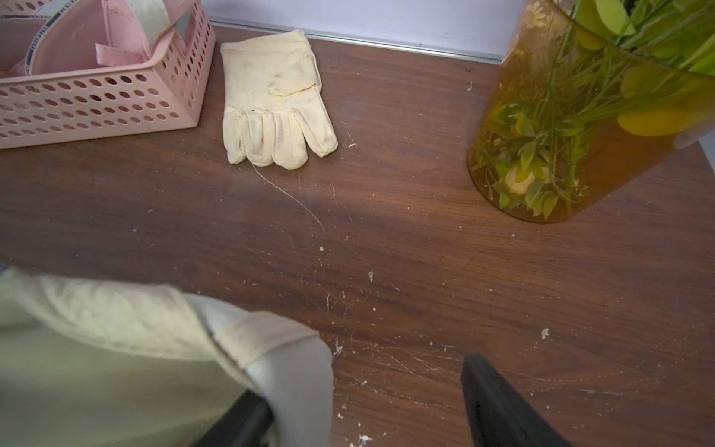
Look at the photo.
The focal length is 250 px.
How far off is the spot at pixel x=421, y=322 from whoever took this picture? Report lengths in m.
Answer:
0.236 metres.
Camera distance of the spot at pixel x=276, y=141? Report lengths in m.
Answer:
0.309 metres.
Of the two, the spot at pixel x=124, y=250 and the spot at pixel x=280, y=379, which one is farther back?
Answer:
The spot at pixel x=124, y=250.
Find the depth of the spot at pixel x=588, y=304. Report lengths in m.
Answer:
0.248 metres.
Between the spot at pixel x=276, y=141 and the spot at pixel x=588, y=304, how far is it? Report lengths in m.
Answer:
0.378 metres.
